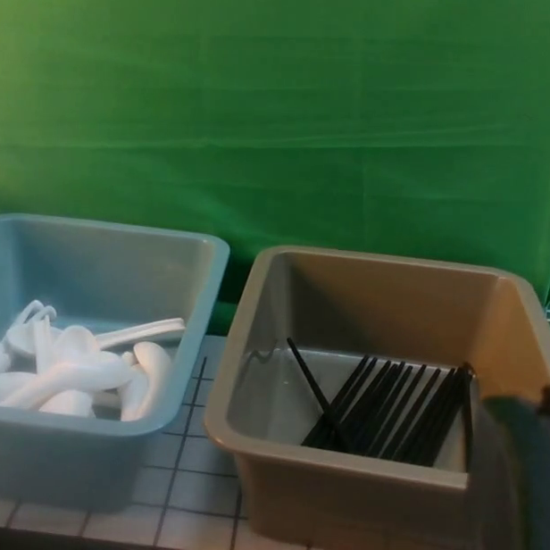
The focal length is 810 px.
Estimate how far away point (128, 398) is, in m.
0.60
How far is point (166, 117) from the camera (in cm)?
69.2
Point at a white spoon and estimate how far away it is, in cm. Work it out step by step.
Position in the image: (95, 372)
Opposite edges: (12, 393), (126, 364)
Size in pixels = √((126 - 12)² + (393 - 364)²) = 118 px
Real size ≈ 8.7 cm
Distance from the camera = focal length · real size / size in pixels = 810 · 8.7 / 118 = 59.7 cm
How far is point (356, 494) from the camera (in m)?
0.48
